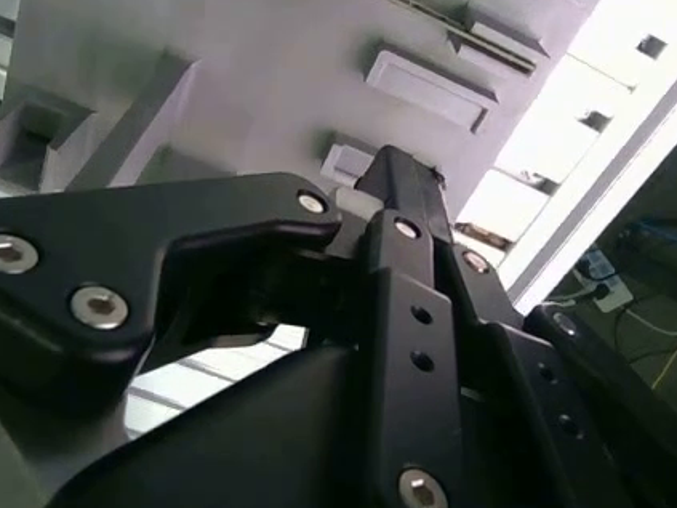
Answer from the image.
nearer the camera? the spot at pixel (106,250) or the spot at pixel (336,5)
Answer in a sentence.

Measured from the camera, the closer of the spot at pixel (106,250) and the spot at pixel (336,5) is the spot at pixel (106,250).

Could you check if the spot at pixel (248,276) is closer to the camera than 5 cm?

no

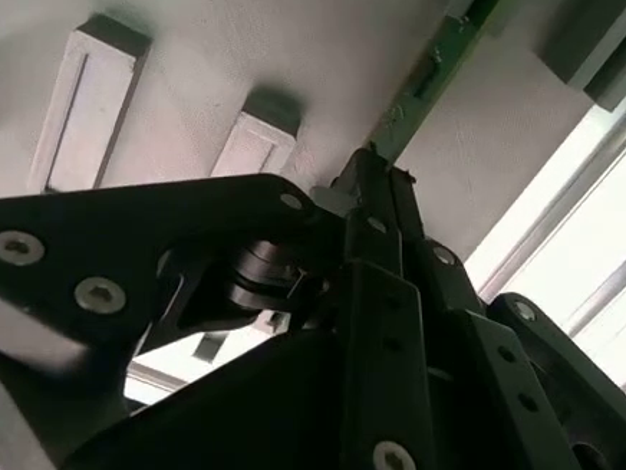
nearer the camera? the spot at pixel (303,199) or the spot at pixel (309,68)
Answer in a sentence.

Measured from the camera, the closer of the spot at pixel (303,199) and the spot at pixel (309,68) is the spot at pixel (303,199).

Could you check if the spot at pixel (197,362) is closer to the camera than 14 cm?

no

